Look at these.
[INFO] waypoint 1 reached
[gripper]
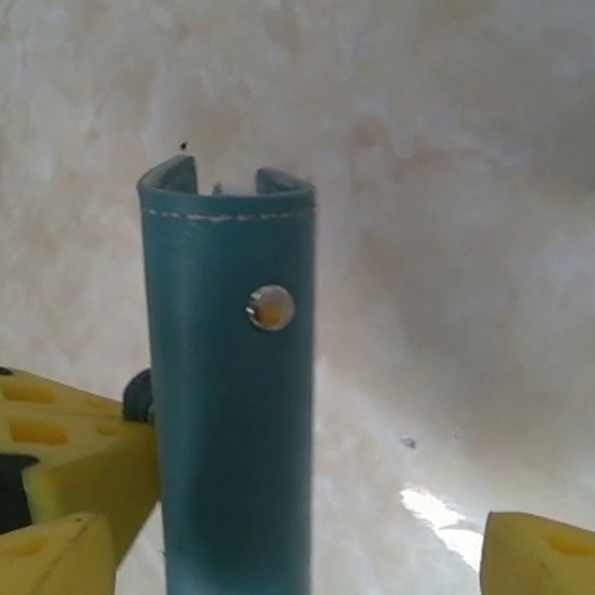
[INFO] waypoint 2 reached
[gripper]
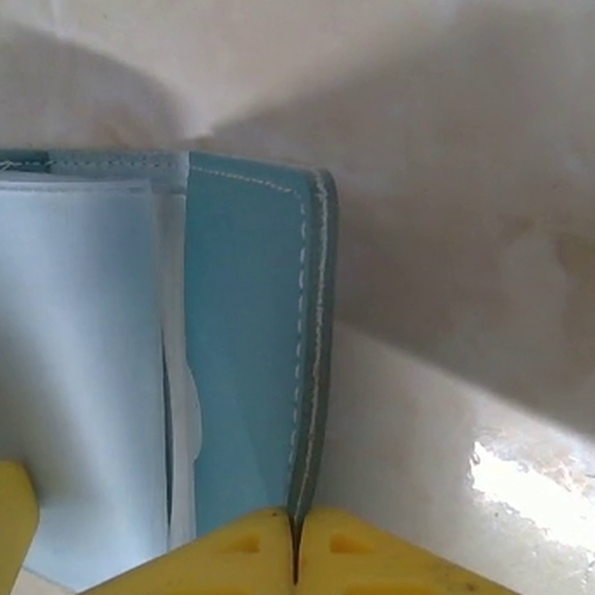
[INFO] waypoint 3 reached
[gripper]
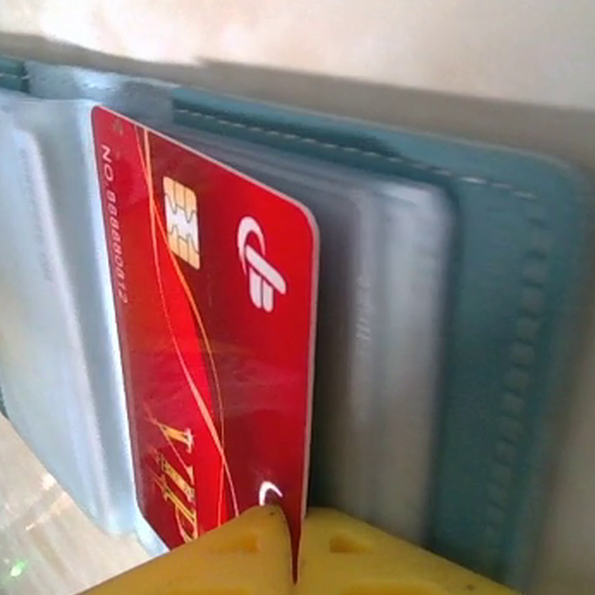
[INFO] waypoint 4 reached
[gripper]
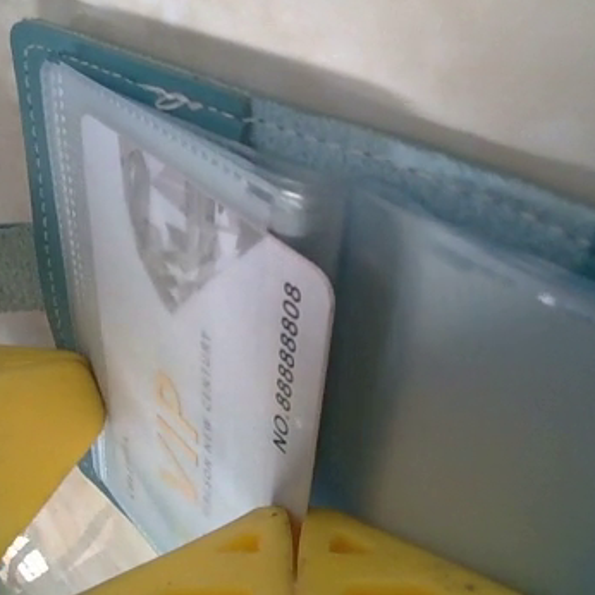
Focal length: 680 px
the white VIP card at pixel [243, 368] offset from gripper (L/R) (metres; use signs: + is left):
0.007
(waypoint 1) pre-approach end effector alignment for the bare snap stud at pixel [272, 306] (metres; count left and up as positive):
(0.004, 0.028)
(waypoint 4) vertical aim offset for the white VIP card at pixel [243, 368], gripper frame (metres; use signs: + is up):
0.025
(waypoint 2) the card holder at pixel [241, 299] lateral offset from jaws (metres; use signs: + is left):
0.010
